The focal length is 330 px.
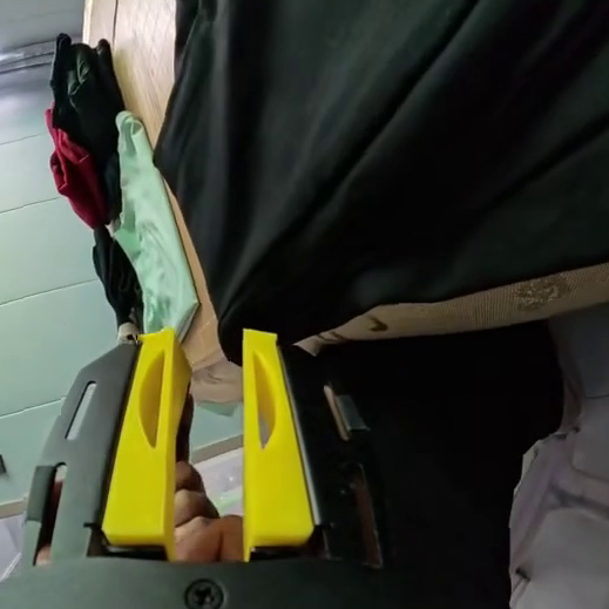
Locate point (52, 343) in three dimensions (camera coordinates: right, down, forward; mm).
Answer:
(-1351, 179, 1399)

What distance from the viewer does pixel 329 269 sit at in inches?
6.09

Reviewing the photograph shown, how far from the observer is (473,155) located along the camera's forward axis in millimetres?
94

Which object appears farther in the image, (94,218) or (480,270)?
(94,218)

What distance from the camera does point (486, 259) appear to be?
108 millimetres

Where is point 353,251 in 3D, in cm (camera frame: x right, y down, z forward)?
(2.2, -2.3, 14.3)

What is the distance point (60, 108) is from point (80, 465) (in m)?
0.90

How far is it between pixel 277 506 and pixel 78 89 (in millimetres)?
849

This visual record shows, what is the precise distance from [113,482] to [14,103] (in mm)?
2907

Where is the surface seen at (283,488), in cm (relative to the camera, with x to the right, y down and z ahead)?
(-0.3, 4.0, 6.5)

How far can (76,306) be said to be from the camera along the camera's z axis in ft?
4.96

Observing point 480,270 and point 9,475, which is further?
point 9,475

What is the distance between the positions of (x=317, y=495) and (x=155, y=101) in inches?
21.89

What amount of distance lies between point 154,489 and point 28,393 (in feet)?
6.25

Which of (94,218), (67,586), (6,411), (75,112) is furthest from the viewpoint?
(6,411)

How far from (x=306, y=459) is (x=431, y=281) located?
86mm

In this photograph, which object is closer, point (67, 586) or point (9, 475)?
point (67, 586)

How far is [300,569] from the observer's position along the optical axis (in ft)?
0.15

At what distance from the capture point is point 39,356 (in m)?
1.34

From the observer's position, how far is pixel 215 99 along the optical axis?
0.20 metres

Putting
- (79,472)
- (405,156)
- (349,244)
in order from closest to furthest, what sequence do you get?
(79,472), (405,156), (349,244)

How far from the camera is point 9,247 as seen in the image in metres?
1.38

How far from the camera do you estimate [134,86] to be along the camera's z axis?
509 mm
